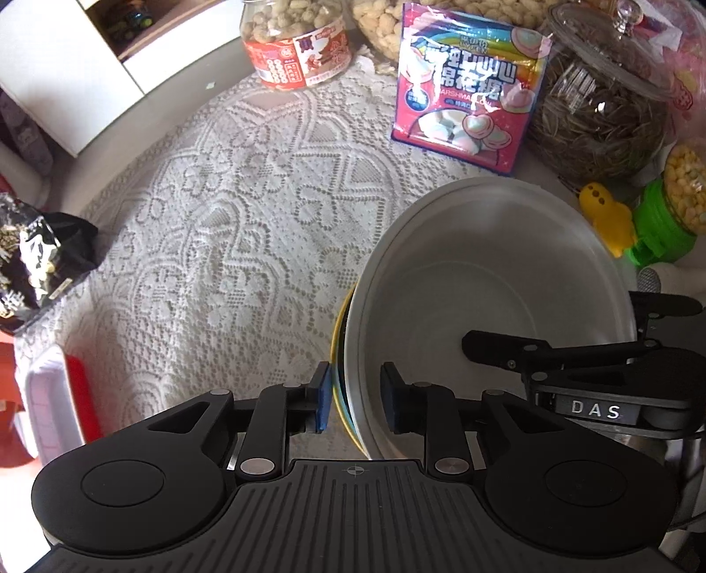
Between the peanut jar seen at x=295, y=39 and the marshmallow bag seen at x=467, y=83, the one that comes first in depth is the marshmallow bag.
The white bowl seen at x=490, y=282 lies at roughly 0.166 m from the camera.
The camera depth at the spot at pixel x=548, y=50 is 0.165 m.
